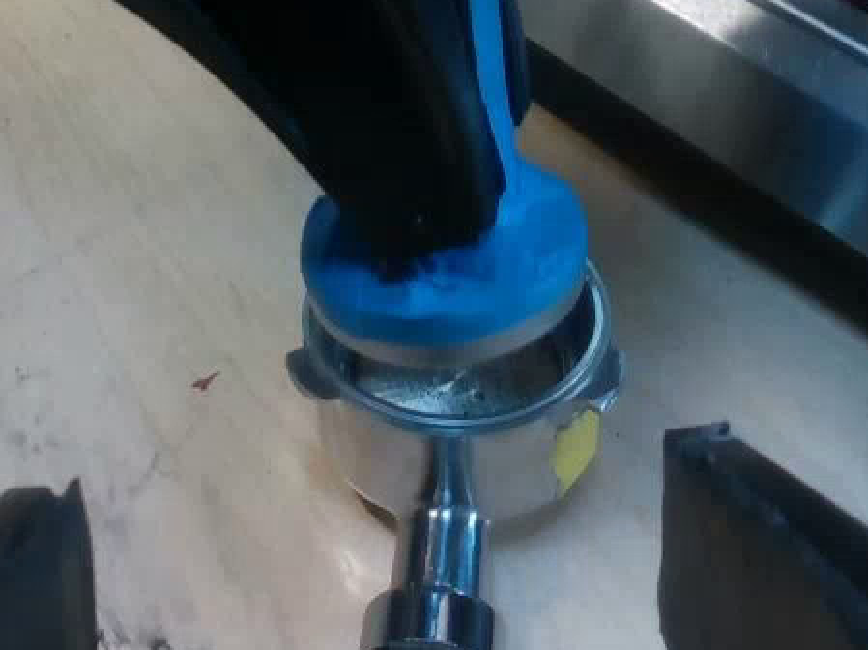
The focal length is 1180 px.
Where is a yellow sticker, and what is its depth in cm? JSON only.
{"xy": [575, 451], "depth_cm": 22.6}
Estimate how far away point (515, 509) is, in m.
0.230
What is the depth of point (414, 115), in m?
0.169
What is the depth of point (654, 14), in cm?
27.1
